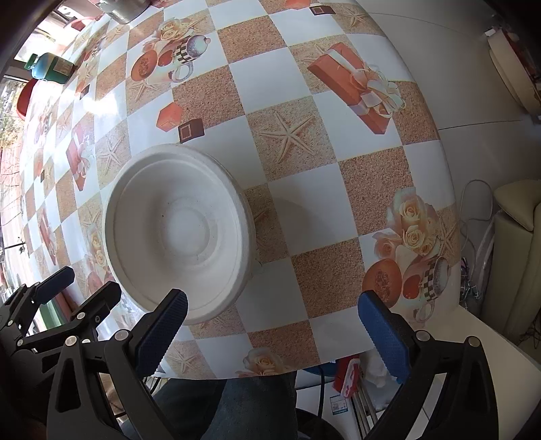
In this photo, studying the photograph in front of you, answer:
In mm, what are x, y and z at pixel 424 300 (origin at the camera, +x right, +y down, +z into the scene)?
(156, 70, 164)

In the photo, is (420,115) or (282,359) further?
(282,359)

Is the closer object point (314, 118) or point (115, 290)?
point (115, 290)

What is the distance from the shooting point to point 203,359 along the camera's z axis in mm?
199

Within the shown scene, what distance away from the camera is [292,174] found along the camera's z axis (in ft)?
0.542

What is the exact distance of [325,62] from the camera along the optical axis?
14.2 cm

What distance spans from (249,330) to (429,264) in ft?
0.618

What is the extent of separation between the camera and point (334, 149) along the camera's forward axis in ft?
0.517

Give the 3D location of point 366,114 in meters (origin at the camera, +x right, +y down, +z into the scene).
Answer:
(0.081, -0.101, 0.147)

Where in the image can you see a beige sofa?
(514, 257)

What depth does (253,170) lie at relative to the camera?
16.7 centimetres

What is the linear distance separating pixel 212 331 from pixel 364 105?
260 mm

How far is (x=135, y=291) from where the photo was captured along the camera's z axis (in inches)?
5.63

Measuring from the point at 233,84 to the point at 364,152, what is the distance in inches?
5.21

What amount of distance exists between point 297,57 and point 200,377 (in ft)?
1.216

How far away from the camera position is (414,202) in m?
0.152

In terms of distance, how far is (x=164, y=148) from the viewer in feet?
0.387

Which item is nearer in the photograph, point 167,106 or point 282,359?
point 167,106
